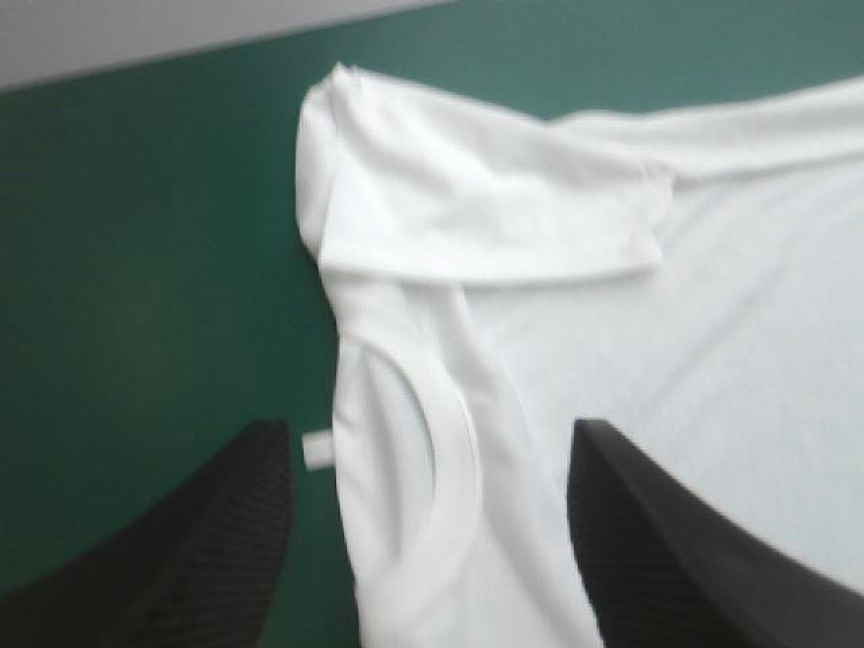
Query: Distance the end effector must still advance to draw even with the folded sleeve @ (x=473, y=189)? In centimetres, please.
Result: 26.9 cm ahead.
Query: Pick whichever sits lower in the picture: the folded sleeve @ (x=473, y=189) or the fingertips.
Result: In the picture, the fingertips appear lower than the folded sleeve @ (x=473, y=189).
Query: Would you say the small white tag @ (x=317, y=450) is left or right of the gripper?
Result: That's left.
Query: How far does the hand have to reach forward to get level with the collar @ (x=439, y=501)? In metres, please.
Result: Approx. 0.165 m.
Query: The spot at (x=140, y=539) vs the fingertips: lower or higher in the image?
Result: In the image, the spot at (x=140, y=539) appears lower than the fingertips.
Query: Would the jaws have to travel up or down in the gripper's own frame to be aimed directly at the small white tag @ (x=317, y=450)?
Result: Shift down.
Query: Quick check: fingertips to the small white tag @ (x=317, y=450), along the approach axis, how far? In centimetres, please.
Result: I'd say 18.9 cm.
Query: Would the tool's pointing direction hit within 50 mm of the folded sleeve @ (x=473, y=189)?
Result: yes
